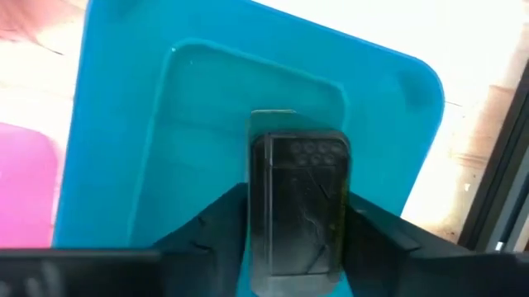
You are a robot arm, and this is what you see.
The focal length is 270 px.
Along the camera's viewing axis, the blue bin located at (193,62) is 15 cm out.
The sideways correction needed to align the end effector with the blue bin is 5 cm to the left.
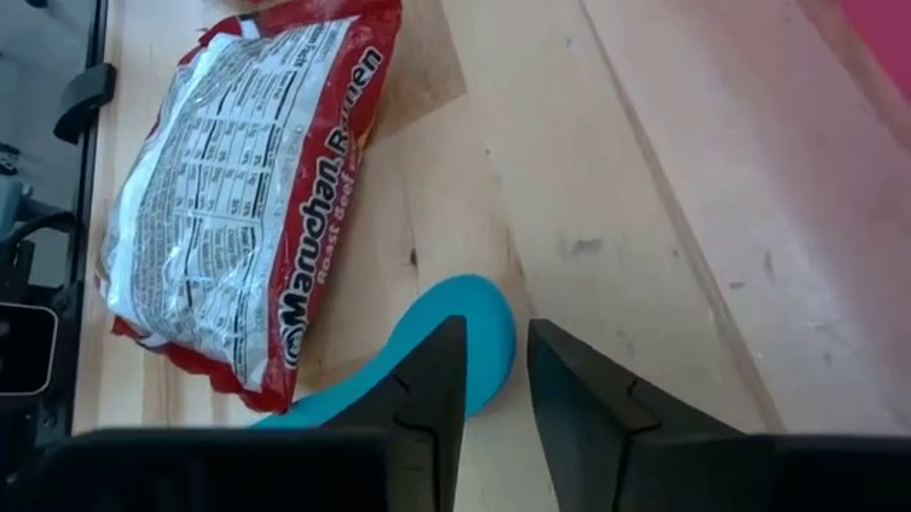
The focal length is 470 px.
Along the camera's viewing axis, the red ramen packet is 14 cm out.
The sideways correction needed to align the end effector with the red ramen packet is 8 cm to the left.
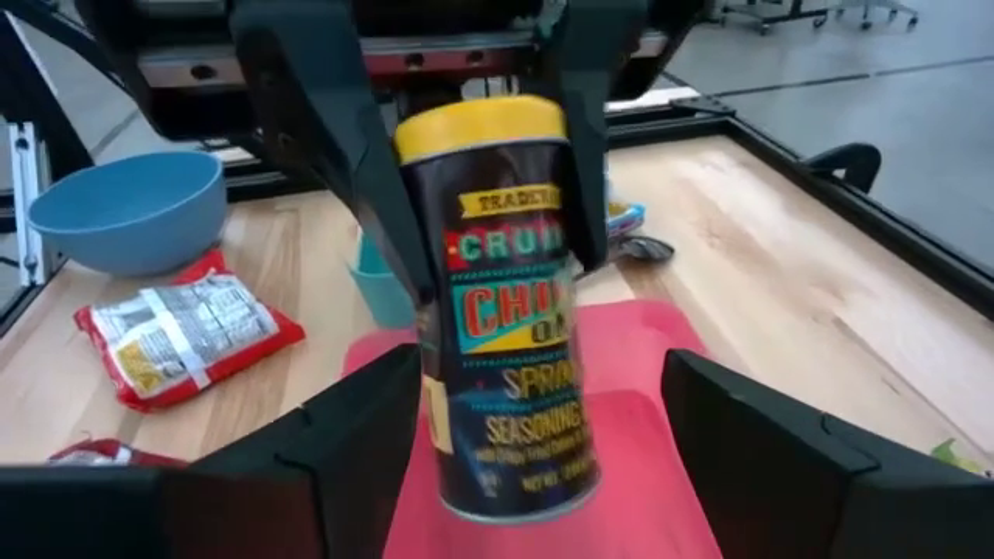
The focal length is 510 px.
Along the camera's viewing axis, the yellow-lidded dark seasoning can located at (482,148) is 12 cm out.
